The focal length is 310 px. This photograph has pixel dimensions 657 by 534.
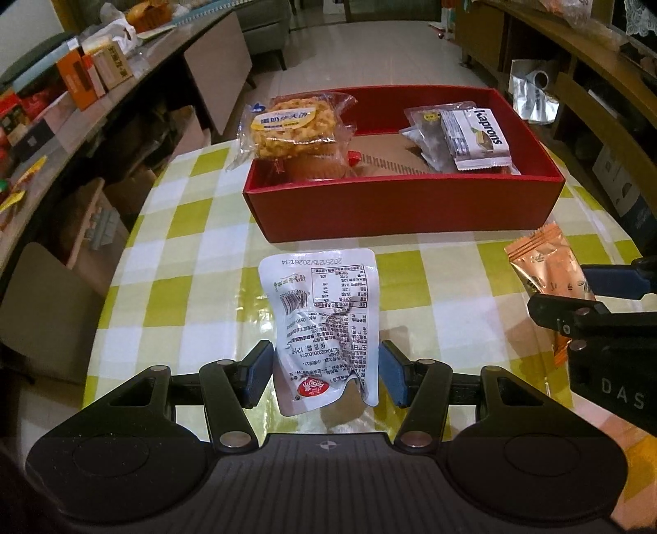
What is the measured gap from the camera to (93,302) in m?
0.302

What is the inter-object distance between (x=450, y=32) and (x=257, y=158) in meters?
1.858

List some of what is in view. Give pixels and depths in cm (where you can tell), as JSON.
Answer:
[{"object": "clear-wrapped round crispy cake", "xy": [294, 125]}, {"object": "white wafer pack", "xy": [478, 138], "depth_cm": 24.5}, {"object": "rectangular red cardboard box", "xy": [403, 206], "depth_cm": 24.5}, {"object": "counter", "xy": [197, 247], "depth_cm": 31.0}, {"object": "flat white foil pouch", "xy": [325, 316], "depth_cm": 15.2}]

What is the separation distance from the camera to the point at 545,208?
0.231 metres

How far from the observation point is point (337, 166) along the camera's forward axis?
24.9 cm

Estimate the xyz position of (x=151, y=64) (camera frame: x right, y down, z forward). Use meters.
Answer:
(-0.348, -0.422, 0.422)

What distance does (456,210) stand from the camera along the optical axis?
0.246 metres

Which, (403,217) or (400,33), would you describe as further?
(400,33)

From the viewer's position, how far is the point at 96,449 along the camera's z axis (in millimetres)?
44

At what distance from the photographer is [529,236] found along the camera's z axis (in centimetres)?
15.2

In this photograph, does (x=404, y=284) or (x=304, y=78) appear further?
(x=304, y=78)

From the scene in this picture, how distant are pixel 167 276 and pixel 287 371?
0.216 metres

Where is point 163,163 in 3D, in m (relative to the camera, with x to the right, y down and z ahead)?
(-0.363, -0.254, 0.577)

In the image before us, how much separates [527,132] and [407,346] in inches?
9.89

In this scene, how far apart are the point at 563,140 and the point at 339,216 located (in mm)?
685

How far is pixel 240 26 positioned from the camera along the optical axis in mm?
852

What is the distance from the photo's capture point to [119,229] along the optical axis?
45.3cm

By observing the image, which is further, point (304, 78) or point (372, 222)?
point (304, 78)
